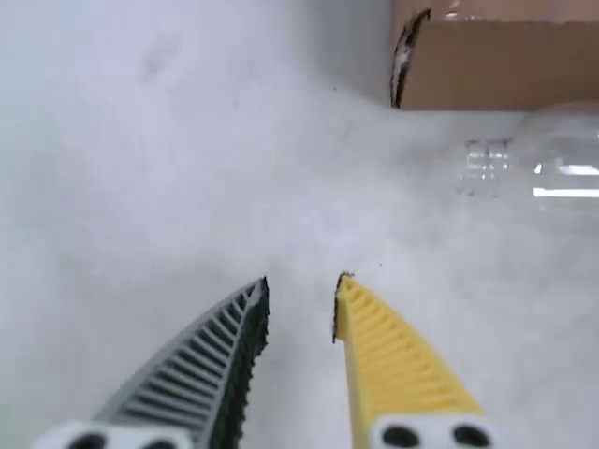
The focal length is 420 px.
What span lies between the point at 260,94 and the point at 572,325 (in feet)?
0.463

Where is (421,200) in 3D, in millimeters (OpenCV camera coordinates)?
(45, -9, 155)

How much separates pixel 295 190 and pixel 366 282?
44 mm

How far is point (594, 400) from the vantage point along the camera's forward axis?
0.431 ft

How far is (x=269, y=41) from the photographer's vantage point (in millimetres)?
182

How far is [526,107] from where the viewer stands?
16.0 centimetres

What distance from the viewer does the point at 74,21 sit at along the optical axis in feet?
0.635

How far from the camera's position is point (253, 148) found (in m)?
0.168

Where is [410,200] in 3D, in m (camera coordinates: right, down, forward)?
(0.041, -0.009, 0.156)

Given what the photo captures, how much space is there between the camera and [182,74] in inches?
7.11

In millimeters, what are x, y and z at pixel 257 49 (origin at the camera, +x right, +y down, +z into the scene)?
(-18, -76, 181)

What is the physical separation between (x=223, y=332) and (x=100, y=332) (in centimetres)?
7.3

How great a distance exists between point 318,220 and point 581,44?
9.9cm

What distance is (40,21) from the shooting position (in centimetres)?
19.5

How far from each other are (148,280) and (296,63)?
0.347ft

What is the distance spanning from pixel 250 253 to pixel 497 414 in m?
0.097

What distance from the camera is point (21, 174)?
173 mm

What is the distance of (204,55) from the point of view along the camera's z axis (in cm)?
18.2
